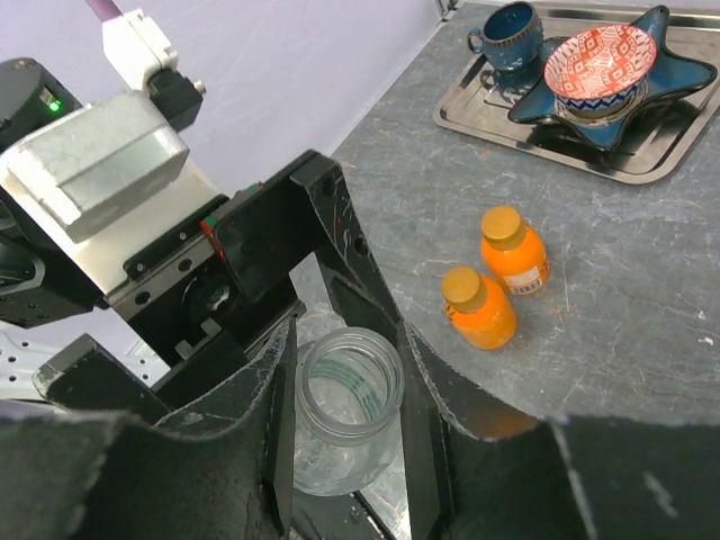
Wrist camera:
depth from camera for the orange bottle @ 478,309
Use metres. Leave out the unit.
0.430
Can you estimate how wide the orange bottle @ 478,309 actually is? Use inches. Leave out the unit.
2.4
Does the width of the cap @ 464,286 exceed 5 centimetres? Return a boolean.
false
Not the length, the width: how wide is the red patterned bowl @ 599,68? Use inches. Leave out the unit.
4.8
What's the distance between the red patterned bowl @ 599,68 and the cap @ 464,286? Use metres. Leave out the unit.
0.374
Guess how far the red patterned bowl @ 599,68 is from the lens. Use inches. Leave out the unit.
22.1
